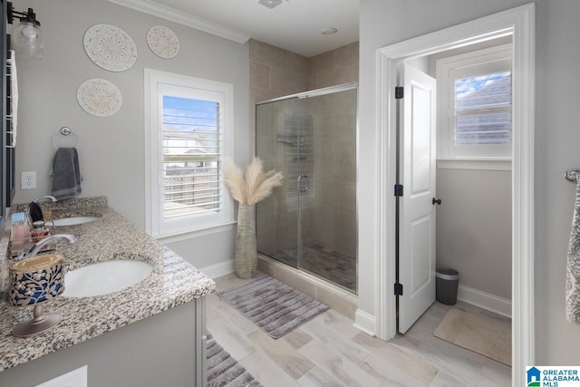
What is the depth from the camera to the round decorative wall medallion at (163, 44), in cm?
271.5
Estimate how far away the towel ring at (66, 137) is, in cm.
228.7
